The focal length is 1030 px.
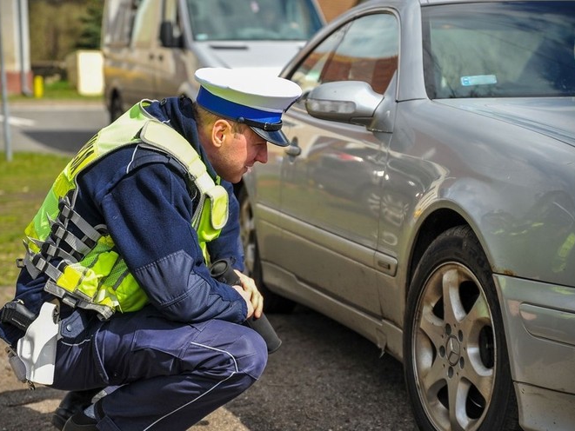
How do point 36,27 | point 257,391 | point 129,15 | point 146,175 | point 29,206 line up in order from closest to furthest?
point 146,175 → point 257,391 → point 29,206 → point 129,15 → point 36,27

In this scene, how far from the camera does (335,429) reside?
3.85 m

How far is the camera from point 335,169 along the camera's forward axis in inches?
170

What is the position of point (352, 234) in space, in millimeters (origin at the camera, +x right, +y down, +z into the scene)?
(261, 75, 4126)

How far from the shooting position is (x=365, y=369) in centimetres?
462

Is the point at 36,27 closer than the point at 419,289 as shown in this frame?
No

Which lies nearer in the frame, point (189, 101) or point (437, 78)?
point (189, 101)

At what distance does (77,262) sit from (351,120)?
152 centimetres

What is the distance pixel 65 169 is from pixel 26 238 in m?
0.27

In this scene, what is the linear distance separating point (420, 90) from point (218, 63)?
17.2ft

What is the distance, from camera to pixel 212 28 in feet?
32.1

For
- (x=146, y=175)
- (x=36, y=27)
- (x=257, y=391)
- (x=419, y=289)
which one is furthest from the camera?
(x=36, y=27)

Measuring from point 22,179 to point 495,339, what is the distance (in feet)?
30.5

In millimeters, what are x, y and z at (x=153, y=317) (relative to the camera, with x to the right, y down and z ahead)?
(-401, 306, 3087)

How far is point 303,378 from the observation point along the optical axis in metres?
4.50

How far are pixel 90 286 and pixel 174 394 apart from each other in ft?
1.37

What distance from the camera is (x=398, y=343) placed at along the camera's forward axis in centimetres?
391

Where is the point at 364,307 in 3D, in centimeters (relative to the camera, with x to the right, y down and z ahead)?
(31, 37, 418)

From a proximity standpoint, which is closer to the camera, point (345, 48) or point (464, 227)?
point (464, 227)

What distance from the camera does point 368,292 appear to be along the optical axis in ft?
13.5

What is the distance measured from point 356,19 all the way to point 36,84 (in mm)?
26153

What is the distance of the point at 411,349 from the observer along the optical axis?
3724mm

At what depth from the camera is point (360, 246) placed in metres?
4.06
